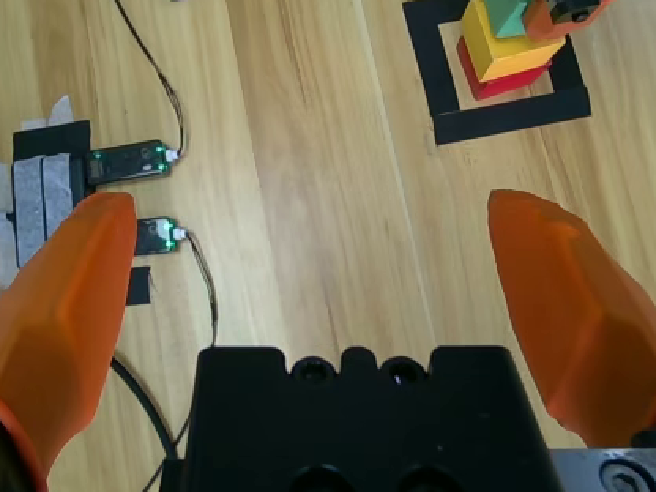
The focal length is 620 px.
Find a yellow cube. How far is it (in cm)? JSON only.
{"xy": [506, 55], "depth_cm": 33.0}
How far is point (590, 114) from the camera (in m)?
0.399
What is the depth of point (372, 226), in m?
0.401
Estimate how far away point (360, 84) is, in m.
0.416
